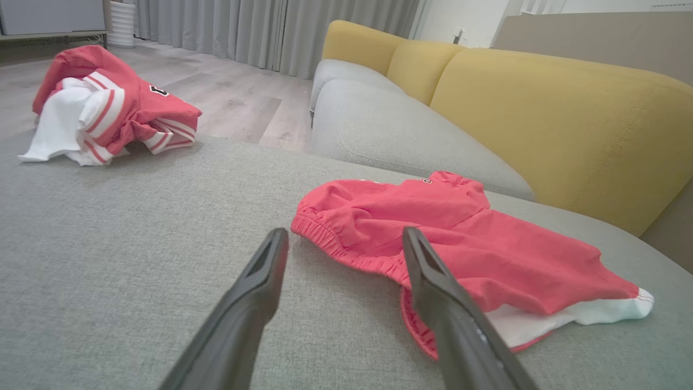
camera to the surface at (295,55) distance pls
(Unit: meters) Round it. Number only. 3.48
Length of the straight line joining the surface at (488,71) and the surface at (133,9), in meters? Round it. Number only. 3.03
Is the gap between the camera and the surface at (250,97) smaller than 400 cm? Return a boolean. true
